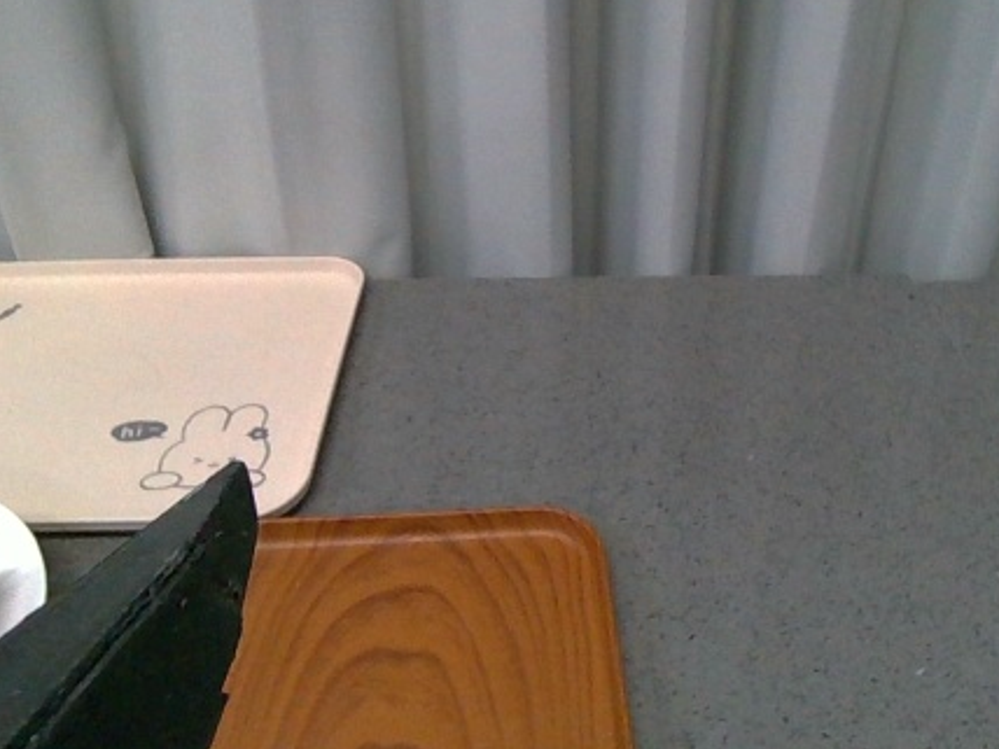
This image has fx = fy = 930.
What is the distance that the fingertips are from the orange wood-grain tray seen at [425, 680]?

34.2 cm

